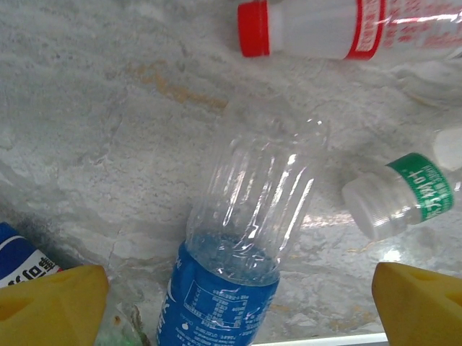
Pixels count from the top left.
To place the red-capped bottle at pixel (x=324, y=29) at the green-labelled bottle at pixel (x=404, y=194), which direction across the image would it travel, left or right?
Right

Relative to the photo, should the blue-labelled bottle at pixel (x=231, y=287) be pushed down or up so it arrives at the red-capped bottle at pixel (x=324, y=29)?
Up

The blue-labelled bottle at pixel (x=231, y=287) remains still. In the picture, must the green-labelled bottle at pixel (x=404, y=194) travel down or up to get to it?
Down

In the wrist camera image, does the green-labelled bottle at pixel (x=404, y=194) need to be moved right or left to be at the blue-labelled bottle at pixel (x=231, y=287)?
Left

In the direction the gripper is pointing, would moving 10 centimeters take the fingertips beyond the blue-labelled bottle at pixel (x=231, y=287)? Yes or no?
Yes

